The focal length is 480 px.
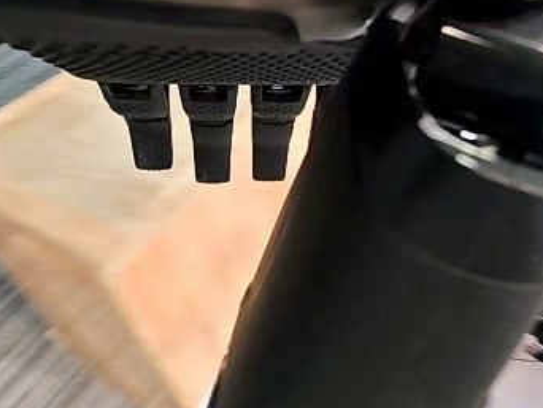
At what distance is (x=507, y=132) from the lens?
6.8 cm

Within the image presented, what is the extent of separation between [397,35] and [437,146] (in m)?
0.02

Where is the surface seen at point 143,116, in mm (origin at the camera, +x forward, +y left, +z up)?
(146, 40, 27)

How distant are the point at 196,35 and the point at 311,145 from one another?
0.03 m

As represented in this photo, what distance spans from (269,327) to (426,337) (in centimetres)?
2.7

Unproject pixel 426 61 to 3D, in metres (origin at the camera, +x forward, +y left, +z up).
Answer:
(0.063, -0.020, 0.019)

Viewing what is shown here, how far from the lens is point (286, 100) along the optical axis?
0.14 metres

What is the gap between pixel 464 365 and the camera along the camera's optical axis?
0.08 metres

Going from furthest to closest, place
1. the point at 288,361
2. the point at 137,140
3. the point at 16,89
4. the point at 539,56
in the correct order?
the point at 16,89 > the point at 137,140 > the point at 288,361 > the point at 539,56

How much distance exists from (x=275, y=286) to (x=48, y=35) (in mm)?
54

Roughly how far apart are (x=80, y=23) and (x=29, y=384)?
0.84 m

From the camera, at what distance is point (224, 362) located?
10.5 cm

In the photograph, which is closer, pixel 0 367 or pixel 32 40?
pixel 32 40

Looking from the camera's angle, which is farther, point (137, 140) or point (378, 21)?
point (137, 140)

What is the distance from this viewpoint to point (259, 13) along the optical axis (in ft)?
0.20

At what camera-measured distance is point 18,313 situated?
2.312 ft

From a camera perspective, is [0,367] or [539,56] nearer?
[539,56]

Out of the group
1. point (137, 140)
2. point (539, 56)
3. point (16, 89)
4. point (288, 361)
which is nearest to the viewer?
point (539, 56)

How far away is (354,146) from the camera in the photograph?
0.07 m

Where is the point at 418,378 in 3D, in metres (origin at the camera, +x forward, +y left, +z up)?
(0.078, -0.023, -0.027)

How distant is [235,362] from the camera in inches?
3.83

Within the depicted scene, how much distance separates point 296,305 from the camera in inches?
3.21
